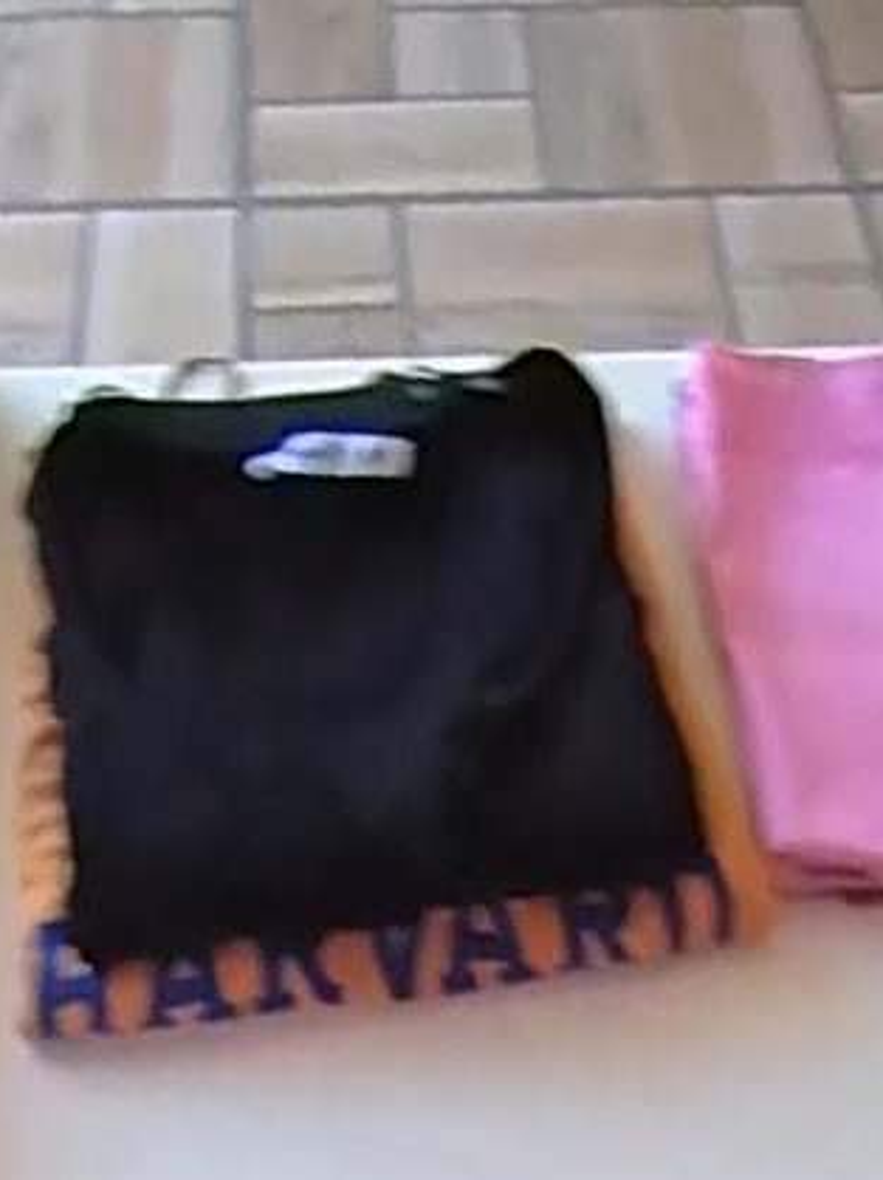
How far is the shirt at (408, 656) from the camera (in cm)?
55.4
